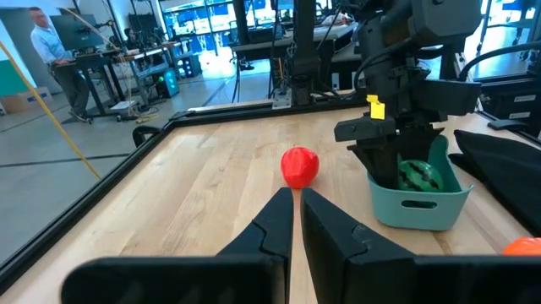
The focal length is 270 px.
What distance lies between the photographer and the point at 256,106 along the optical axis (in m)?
0.799

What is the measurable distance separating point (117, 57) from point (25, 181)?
2110 mm

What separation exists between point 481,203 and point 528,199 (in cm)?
4.3

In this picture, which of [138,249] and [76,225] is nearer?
[138,249]

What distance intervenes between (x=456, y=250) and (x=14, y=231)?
108.94 inches

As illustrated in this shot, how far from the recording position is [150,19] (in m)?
4.195

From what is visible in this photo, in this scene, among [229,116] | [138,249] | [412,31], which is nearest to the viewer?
[412,31]

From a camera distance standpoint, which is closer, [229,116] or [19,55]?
[229,116]

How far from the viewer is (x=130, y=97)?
442.0 cm

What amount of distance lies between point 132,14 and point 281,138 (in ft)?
15.168

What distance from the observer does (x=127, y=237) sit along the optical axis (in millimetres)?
376

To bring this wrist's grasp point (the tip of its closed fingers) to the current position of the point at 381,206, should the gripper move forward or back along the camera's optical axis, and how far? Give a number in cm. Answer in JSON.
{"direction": "forward", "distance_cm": 20.2}

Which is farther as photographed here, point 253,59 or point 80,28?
point 80,28

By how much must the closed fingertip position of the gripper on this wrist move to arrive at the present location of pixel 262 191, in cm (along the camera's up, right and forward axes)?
(-3.9, -2.6, 32.2)

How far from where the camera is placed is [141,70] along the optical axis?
169.96 inches

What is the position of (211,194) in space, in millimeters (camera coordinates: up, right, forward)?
(-65, -99, 446)

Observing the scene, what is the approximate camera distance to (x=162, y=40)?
4.359 metres

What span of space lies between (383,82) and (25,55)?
21.809 ft

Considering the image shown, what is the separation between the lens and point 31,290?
1.032 feet

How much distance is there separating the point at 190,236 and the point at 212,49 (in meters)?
4.871

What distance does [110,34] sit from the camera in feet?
13.266

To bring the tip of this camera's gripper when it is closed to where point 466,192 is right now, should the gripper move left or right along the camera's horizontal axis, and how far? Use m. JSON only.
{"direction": "right", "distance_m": 0.184}

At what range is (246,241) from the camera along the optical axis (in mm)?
65

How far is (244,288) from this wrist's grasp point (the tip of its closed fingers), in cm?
7.5

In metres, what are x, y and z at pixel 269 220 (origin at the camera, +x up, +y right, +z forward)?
(-0.018, -0.001, 0.076)

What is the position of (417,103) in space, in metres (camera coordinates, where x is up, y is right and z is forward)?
(0.057, 0.162, 0.304)

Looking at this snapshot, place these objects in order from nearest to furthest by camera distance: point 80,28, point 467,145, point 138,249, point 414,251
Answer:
point 414,251, point 138,249, point 467,145, point 80,28
